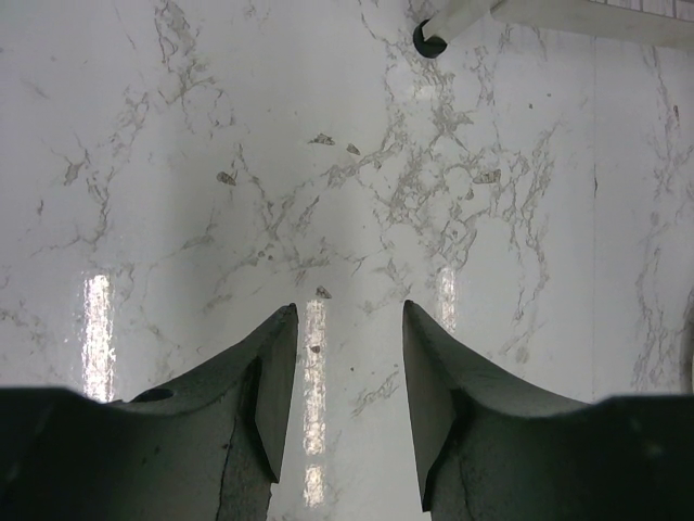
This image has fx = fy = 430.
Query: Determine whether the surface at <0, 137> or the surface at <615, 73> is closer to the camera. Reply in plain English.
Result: It's the surface at <0, 137>.
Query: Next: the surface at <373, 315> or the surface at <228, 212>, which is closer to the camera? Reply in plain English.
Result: It looks like the surface at <228, 212> is nearer.
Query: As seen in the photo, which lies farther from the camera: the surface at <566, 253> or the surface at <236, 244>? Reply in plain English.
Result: The surface at <566, 253> is the more distant one.
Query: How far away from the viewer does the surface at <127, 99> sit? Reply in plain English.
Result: Somewhere near 8.4 inches.
